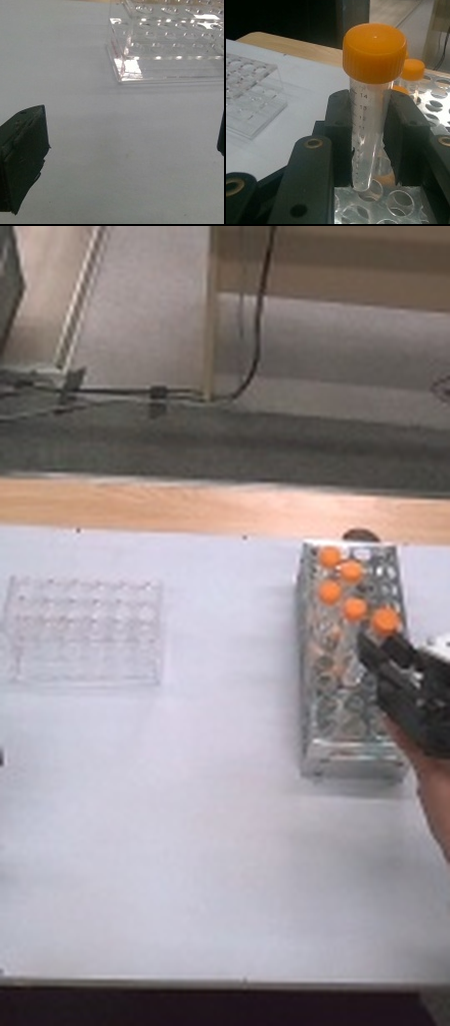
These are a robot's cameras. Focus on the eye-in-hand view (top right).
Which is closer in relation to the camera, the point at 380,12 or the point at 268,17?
the point at 268,17

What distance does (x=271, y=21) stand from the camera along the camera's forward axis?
1297 millimetres

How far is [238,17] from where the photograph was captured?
108.9 centimetres

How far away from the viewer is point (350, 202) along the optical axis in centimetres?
15.8

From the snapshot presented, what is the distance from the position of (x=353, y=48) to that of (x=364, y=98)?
20 millimetres

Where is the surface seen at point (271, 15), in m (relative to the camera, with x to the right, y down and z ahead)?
(-0.374, -0.546, 1.279)

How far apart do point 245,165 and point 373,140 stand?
0.229 metres

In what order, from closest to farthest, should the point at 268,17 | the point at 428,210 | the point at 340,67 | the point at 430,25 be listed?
the point at 428,210 < the point at 340,67 < the point at 268,17 < the point at 430,25

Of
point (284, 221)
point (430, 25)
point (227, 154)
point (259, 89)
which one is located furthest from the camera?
point (430, 25)

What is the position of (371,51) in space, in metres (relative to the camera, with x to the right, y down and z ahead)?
(0.010, -0.018, 0.065)

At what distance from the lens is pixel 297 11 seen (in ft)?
4.562

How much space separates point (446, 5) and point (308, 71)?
3.994 ft

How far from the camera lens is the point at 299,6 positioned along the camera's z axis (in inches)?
53.78

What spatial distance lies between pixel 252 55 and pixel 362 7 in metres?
1.603

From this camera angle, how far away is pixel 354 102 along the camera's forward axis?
0.084 m

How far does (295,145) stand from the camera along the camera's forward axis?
0.234ft

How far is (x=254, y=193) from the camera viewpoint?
0.194 feet

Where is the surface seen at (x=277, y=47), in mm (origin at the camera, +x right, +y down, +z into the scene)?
(-147, -159, 556)

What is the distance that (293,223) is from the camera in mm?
46

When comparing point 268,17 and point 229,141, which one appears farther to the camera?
point 268,17

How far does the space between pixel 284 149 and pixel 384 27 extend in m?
0.247

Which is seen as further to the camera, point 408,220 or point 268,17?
point 268,17

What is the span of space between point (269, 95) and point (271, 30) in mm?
1143
